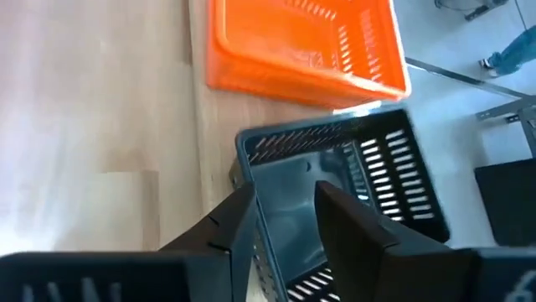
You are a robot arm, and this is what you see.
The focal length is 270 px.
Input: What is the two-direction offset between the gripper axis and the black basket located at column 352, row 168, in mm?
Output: Right: 69 mm and down: 45 mm.
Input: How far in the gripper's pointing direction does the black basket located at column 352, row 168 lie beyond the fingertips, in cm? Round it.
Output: About 13 cm.
